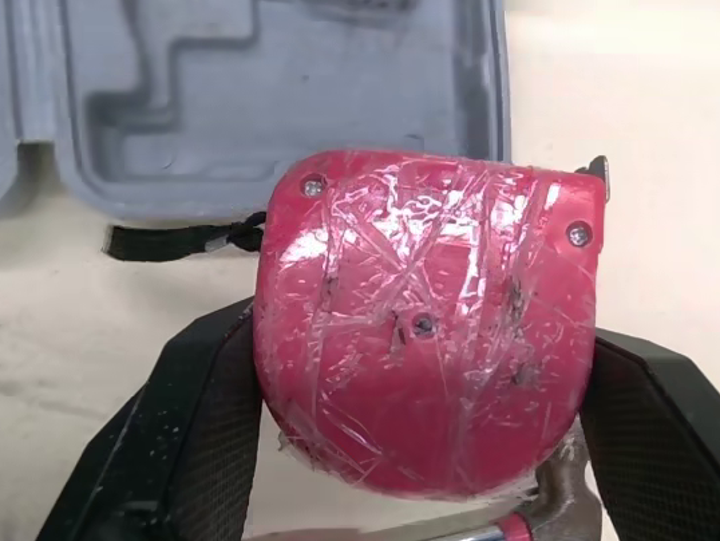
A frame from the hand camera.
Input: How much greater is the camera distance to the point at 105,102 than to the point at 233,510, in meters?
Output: 0.058
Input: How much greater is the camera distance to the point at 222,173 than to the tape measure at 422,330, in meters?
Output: 0.058
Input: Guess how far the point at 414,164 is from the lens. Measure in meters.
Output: 0.089
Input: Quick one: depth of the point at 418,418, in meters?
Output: 0.082
